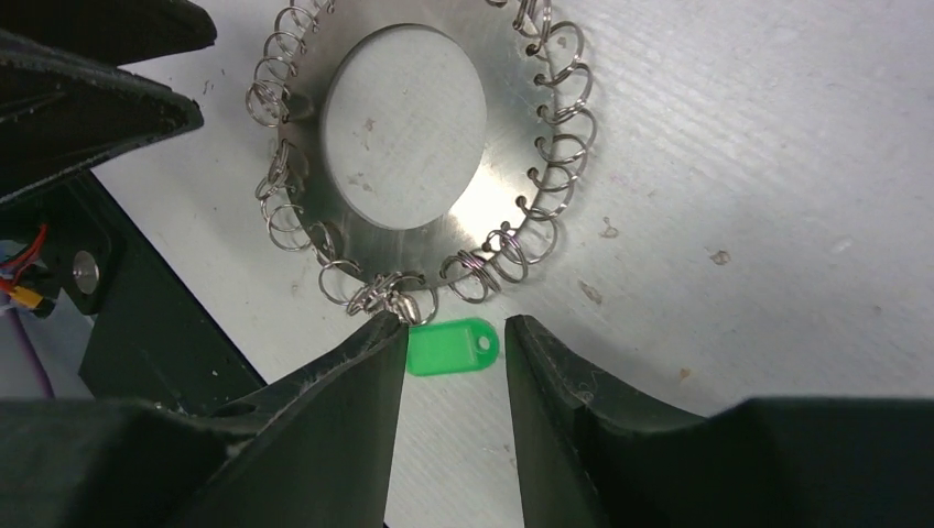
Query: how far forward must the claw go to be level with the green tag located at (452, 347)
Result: Approx. 2.2 centimetres.
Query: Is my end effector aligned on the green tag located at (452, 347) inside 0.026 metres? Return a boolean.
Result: False
